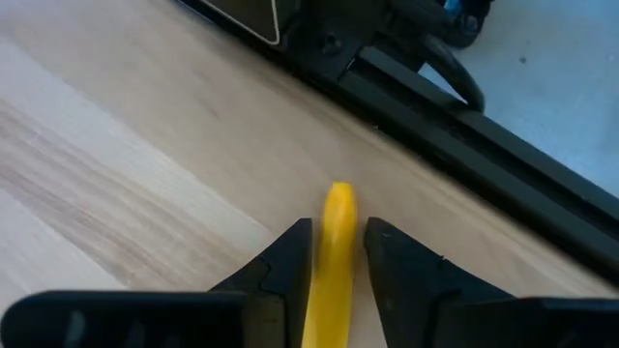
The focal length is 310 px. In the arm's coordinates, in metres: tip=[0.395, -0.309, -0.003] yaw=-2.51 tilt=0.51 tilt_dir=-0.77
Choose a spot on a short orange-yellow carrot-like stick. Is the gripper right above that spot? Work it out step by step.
Short orange-yellow carrot-like stick: at (333, 261)
Going straight down, the gripper lands at: (341, 231)
Error right in the picture ≈ -0.003 m
Error up in the picture ≈ -0.010 m
Picture right, in the arm's axes = (cos(yaw), sin(yaw)) = (cos(-2.51), sin(-2.51)) = (-0.807, -0.590)
Picture up, in the arm's axes = (-sin(yaw), cos(yaw)) = (0.590, -0.807)
Move = error right × picture right + error up × picture up = -0.003 × (-0.807, -0.590) + (-0.010) × (0.590, -0.807) = (-0.003, 0.010) m
Goal = tip + move = (0.395, -0.309) + (-0.003, 0.010) = (0.392, -0.299) m
Length of the move = √((-0.003)² + 0.010²) = 0.010 m
Lined up (within 0.02 m)? 0.010 < 0.02, so yes
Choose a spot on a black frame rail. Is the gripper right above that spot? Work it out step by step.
Black frame rail: at (484, 145)
Going straight down, the gripper lands at: (341, 231)
Error right in the picture ≈ 0.051 m
Error up in the picture ≈ 0.031 m
Picture right, in the arm's axes = (cos(yaw), sin(yaw)) = (cos(-2.51), sin(-2.51)) = (-0.807, -0.590)
Picture up, in the arm's axes = (-sin(yaw), cos(yaw)) = (0.590, -0.807)
Move = error right × picture right + error up × picture up = 0.051 × (-0.807, -0.590) + 0.031 × (0.590, -0.807) = (-0.023, -0.055) m
Goal = tip + move = (0.395, -0.309) + (-0.023, -0.055) = (0.372, -0.364) m
Length of the move = √((-0.023)² + (-0.055)²) = 0.060 m
Lined up (within 0.02 m)? 0.060 ≥ 0.02, so no
